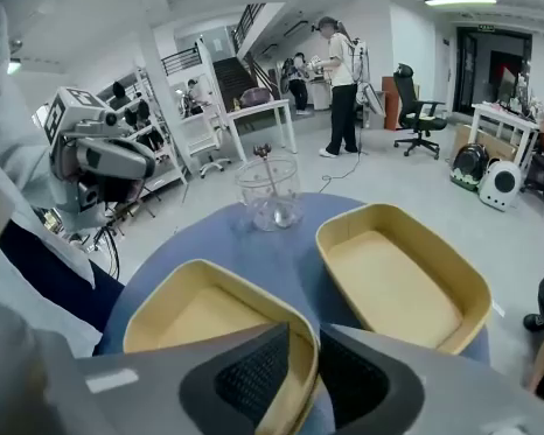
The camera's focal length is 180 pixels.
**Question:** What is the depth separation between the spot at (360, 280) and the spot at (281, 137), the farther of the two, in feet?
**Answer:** 8.8

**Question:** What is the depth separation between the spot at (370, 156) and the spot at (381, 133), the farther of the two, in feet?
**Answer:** 2.2

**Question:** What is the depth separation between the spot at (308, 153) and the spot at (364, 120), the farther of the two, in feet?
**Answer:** 1.3

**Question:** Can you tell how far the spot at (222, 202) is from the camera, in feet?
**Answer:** 6.4

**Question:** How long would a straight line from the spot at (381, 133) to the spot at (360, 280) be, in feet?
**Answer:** 11.1

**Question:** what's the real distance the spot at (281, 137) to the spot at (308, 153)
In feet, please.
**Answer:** 2.2

